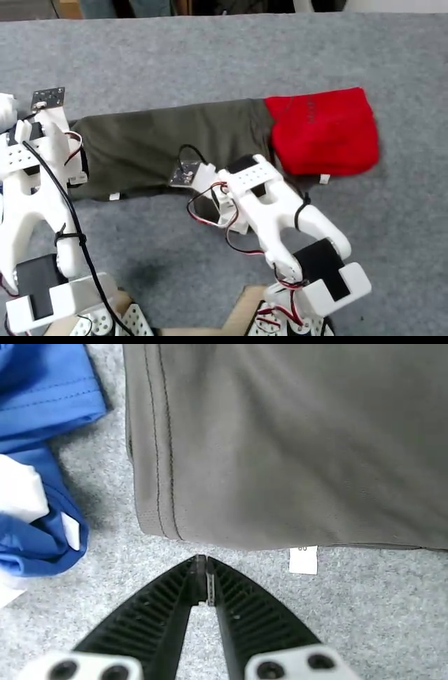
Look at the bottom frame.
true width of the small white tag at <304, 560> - 1.6 centimeters
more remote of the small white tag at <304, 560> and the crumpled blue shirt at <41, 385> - The small white tag
